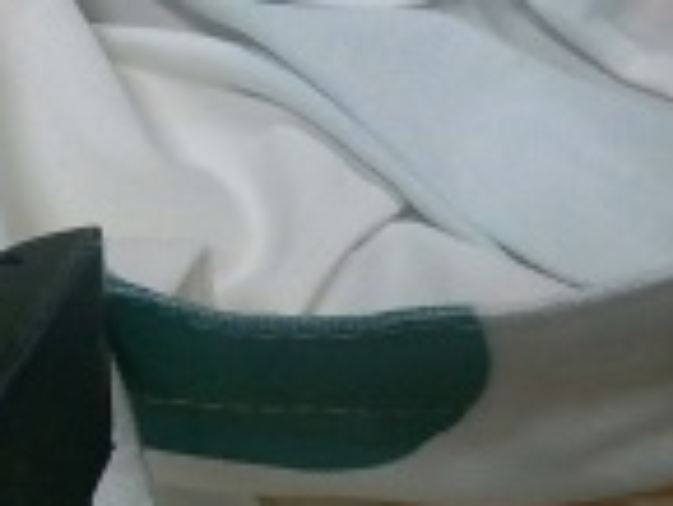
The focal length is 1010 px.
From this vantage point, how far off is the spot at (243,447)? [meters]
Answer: 0.139 meters
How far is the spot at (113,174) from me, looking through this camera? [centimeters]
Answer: 21.9 centimeters
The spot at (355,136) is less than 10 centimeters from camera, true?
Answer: no
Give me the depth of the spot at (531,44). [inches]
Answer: 10.3 inches
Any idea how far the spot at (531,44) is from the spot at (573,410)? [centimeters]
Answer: 15.5 centimeters
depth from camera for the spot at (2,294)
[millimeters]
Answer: 85 millimeters
